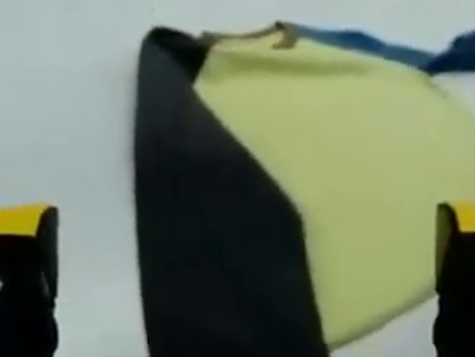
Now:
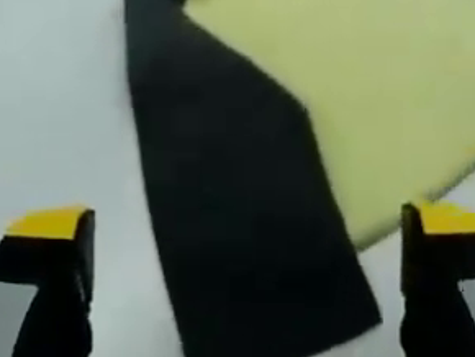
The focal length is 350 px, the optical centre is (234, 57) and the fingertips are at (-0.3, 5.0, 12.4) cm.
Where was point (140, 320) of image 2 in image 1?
out of view
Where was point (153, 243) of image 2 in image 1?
[140, 309]
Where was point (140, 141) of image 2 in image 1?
[137, 211]
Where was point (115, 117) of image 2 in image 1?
[113, 175]
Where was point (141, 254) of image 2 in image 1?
[129, 313]
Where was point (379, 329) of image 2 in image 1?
out of view
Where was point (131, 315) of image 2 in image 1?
out of view
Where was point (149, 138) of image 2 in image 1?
[147, 212]
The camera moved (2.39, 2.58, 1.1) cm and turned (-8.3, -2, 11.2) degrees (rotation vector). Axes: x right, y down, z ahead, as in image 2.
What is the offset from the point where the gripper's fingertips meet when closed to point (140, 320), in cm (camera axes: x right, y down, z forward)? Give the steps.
In image 1: out of view, so can't triangulate
Depth ~ 13.7 cm
Right of the camera ~ -4.9 cm
Down from the camera ~ 13.5 cm
Offset = (right, down, depth) - fingertips = (-4.9, 13.5, 13.7) - (-0.3, 5.0, 12.4) = (-4.6, 8.5, 1.3) cm
Between the fingers? no
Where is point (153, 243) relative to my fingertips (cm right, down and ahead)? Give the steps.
In image 1: (140, 309)
Lens distortion: significant, but it mostly cancels in the depth
Corrected for the turn = (140, 309) rotated by (8.3, 2, -11.2) degrees = (202, 248)
Parallax in x = 202 - 153 = 49 px
Pixels from centre = 202 - 234 = -32 px
Depth = (focal length * move right - pixels from centre * move ahead) / parallax = (350 * 2.39 - (-32) * 1.1) / 49 = (836.5 - (-35.2)) / 49 = 871.7 / 49 = 17.8 cm
Right of the camera ~ -4.7 cm
Down from the camera ~ 10.7 cm
Offset = (right, down, depth) - fingertips = (-4.7, 10.7, 17.8) - (-0.3, 5.0, 12.4) = (-4.4, 5.7, 5.4) cm
Between the fingers? no
